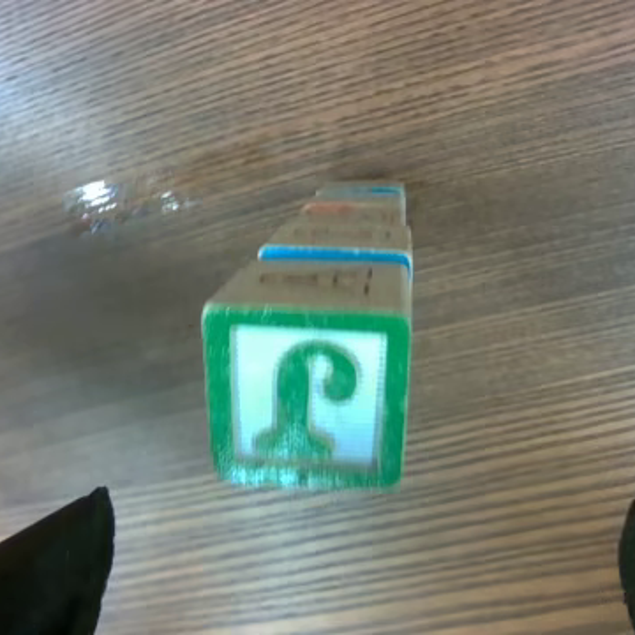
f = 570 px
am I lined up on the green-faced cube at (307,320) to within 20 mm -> No.
